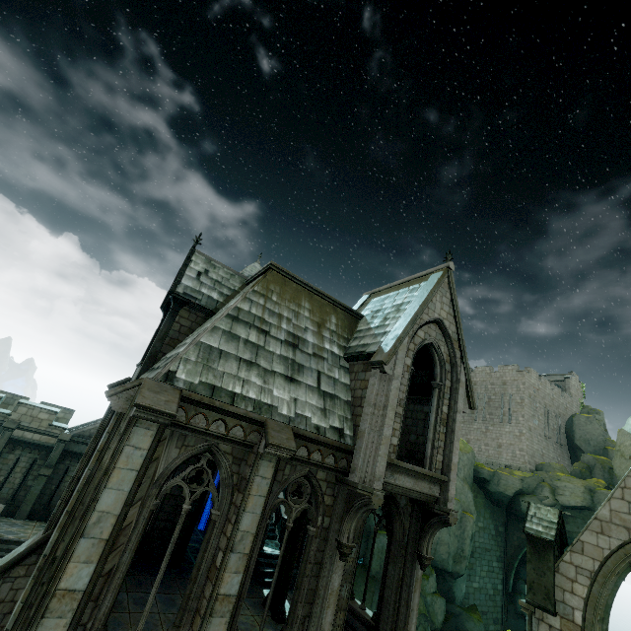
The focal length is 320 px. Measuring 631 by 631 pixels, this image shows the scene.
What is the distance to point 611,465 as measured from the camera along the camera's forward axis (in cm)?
3206

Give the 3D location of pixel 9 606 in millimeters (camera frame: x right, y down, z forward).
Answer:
(-9961, 9480, 10266)

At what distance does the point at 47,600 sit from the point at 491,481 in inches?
1375

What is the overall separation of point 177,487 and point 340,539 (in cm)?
797

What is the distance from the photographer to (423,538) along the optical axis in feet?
37.3

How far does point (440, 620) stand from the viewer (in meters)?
23.7

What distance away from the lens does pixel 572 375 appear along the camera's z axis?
46.0m

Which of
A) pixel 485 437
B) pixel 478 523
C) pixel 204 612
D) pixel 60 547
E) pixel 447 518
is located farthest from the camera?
pixel 485 437

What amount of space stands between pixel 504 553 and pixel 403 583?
29.6 metres

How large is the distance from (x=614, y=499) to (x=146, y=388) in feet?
52.7

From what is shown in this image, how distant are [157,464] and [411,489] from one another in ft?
26.2

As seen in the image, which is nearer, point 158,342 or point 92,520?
point 92,520

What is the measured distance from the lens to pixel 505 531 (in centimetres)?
3219

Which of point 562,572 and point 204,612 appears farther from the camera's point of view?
point 562,572

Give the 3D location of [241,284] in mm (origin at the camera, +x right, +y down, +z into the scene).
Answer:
(-3589, -1497, 15211)

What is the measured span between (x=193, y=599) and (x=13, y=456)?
1963 centimetres

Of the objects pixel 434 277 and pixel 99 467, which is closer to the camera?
pixel 99 467

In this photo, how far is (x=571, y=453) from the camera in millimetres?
40312

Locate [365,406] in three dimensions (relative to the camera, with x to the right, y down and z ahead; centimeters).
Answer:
(171, 313, 1084)

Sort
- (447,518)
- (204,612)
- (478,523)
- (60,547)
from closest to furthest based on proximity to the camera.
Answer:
(60,547) → (204,612) → (447,518) → (478,523)

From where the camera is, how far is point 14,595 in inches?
408

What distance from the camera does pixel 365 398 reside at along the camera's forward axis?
11.3m

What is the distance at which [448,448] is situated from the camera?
11961 millimetres
